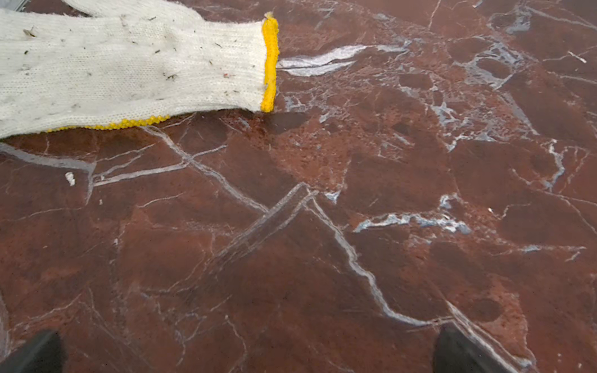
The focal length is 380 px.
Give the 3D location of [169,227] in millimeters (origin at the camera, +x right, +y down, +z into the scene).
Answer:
(-63, 18, 181)

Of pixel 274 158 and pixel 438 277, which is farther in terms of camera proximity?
pixel 274 158

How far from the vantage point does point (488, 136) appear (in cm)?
22.9

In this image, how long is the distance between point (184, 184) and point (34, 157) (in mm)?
86

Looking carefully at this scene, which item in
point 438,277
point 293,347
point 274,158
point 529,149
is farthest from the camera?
point 529,149

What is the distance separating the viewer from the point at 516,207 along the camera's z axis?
0.685ft

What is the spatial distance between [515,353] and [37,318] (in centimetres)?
19.7

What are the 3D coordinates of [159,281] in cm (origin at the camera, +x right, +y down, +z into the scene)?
(-6.3, 3.9, 16.9)

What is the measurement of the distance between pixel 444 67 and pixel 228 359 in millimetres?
208

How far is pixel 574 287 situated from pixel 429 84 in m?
0.120

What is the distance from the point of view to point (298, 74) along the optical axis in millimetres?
239

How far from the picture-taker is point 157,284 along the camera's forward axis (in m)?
0.168

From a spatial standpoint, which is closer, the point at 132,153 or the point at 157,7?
the point at 132,153

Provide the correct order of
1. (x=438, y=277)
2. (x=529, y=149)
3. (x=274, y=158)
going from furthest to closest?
(x=529, y=149) → (x=274, y=158) → (x=438, y=277)

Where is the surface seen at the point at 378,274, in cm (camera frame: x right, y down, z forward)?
(3.4, 3.6, 18.3)

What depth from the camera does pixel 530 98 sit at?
0.248 metres

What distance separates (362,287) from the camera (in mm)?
180

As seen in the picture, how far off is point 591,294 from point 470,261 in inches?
1.95

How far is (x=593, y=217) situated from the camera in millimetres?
211

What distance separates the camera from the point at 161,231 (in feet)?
0.589

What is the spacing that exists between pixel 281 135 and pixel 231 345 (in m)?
0.104

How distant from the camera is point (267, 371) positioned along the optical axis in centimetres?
15.9
